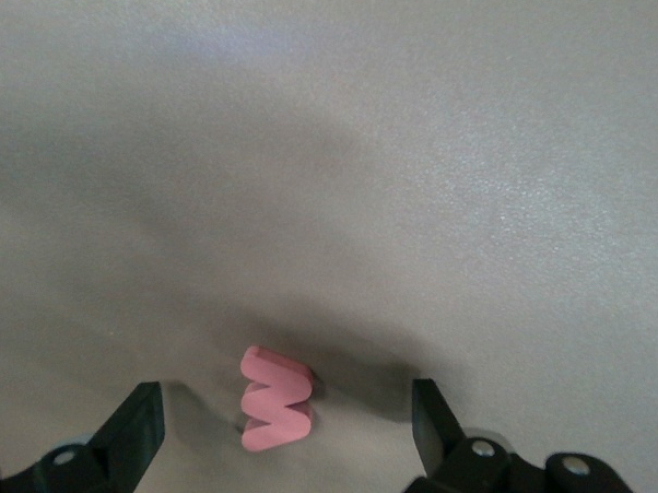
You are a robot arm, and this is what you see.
[INFO] lateral move to align with the pink letter at pixel (x=275, y=401): 0.3 cm left
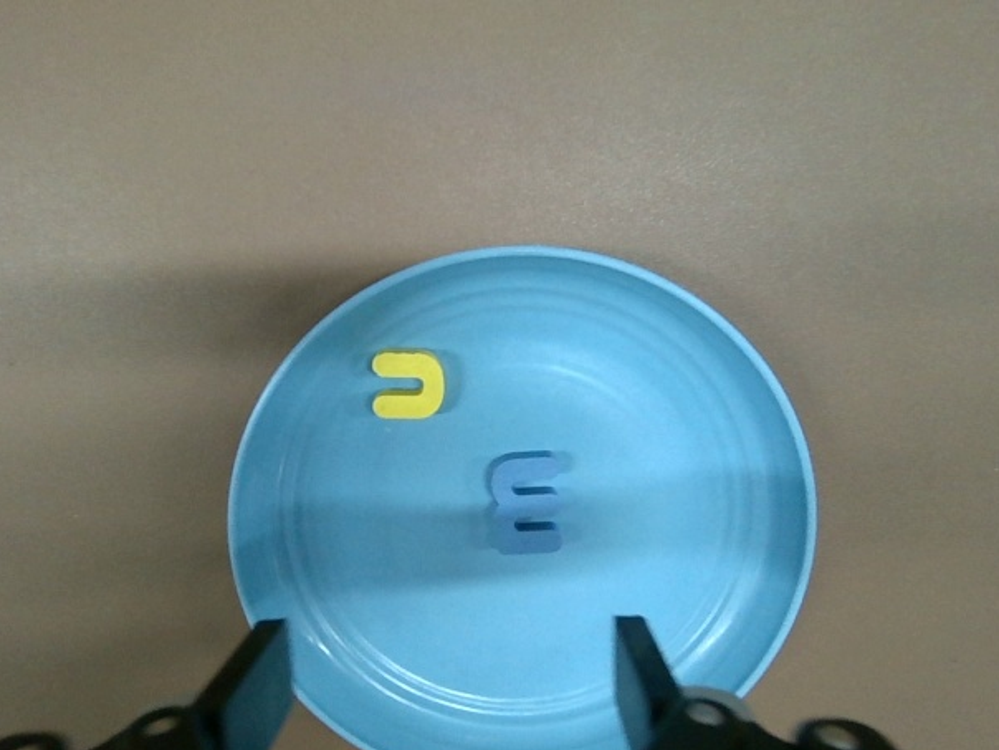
[INFO] lateral move to align with the plate at pixel (x=707, y=399): 8.4 cm right
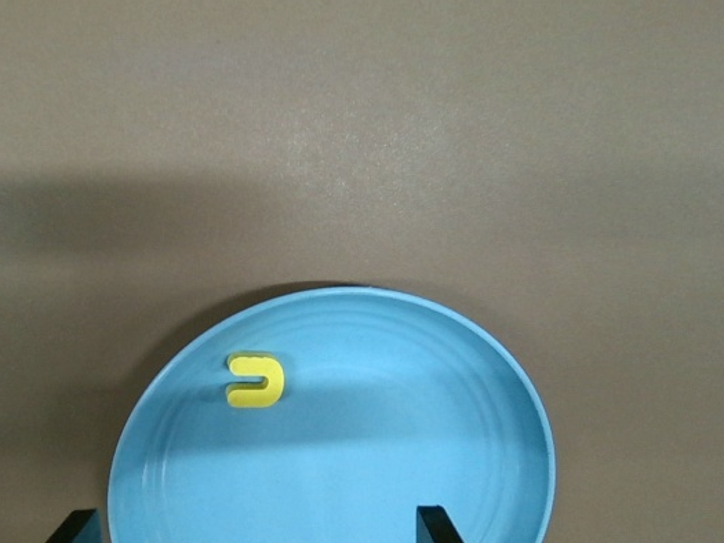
[INFO] lateral move to align with the yellow foam letter at pixel (x=275, y=381): 0.3 cm right
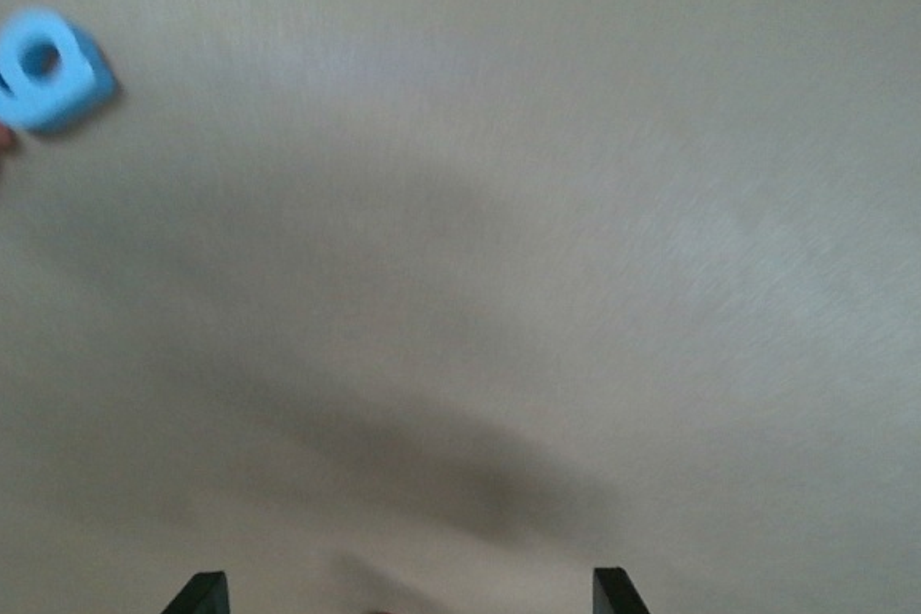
[INFO] lateral move to align with the blue letter at pixel (x=43, y=67): 10.0 cm left
